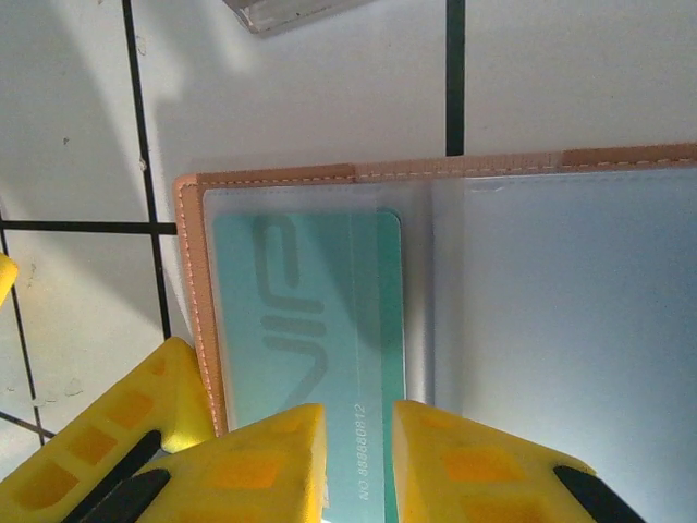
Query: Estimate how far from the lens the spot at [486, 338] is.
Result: 3.6 in
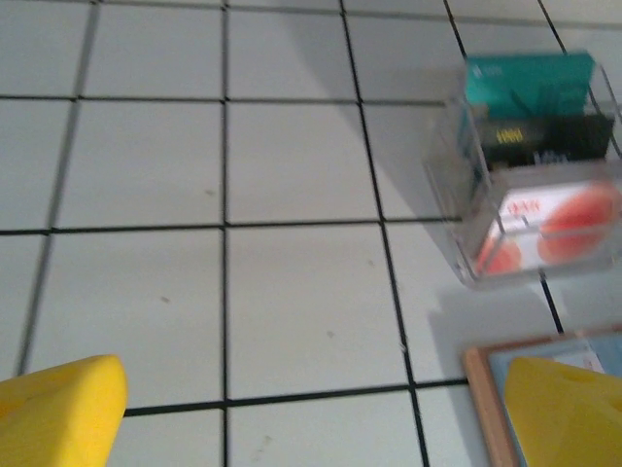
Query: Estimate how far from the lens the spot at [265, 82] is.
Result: 11.3 in
